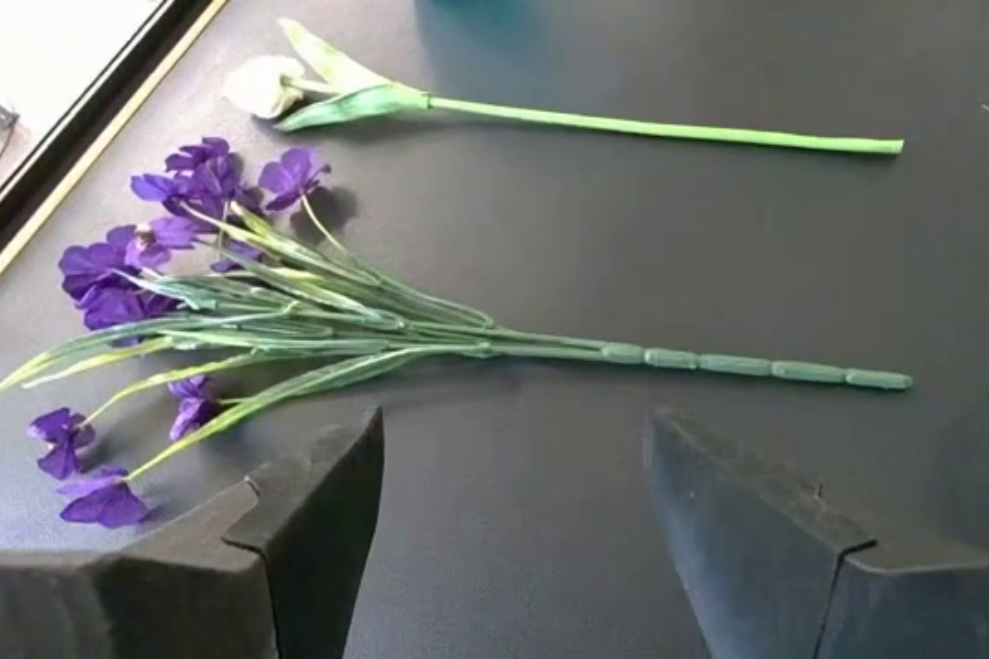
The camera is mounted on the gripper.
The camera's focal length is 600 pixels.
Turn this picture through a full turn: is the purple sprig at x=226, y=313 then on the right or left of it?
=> Left.
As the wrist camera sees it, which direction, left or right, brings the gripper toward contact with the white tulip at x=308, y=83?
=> Left.
